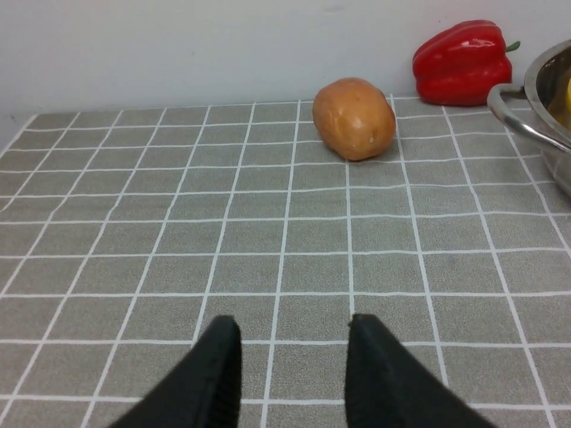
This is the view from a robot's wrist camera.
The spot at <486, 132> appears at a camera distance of 48 cm.
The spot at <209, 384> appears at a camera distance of 8 cm.
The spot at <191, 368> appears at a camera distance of 9 cm.
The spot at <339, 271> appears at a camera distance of 34 cm.
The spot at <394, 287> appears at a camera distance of 33 cm.
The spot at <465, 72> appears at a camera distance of 49 cm.
